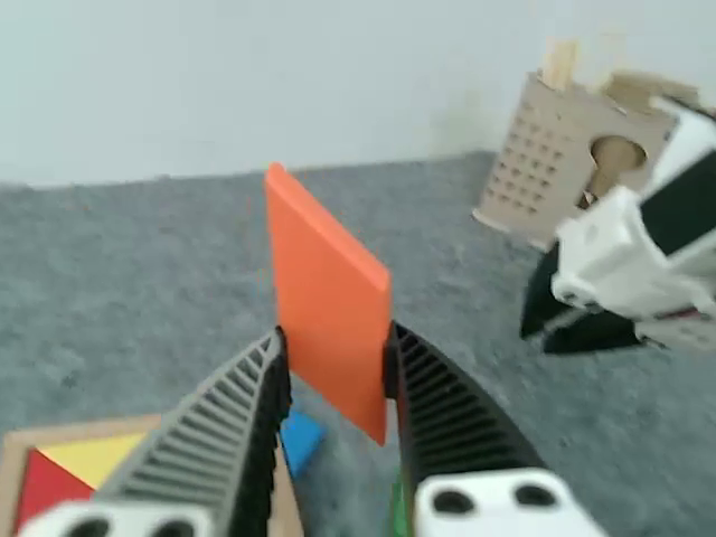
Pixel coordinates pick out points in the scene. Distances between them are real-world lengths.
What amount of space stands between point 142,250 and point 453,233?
244mm

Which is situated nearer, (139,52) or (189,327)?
(189,327)

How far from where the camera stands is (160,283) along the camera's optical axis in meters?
0.309

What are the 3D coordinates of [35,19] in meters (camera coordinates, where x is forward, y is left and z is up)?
(0.376, 0.240, 0.189)

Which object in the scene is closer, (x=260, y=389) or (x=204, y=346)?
(x=260, y=389)

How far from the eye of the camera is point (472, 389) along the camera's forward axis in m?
0.096

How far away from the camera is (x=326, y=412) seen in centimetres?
25.8

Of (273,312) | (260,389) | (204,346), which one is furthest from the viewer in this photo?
(273,312)

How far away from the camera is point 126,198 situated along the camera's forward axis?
0.376 m

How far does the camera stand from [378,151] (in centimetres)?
56.6

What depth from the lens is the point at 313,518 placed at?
21.5cm

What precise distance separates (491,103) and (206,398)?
1.873 ft

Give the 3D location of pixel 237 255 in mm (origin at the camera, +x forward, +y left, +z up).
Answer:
(346, 81, 11)

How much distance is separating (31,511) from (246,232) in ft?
0.718

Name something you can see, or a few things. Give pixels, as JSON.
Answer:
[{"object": "orange parallelogram", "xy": [327, 291]}, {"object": "perforated wooden box", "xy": [548, 147]}]

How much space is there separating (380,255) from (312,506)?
0.656ft

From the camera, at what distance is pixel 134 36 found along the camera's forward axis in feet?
1.344

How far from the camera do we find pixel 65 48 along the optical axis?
0.395 metres
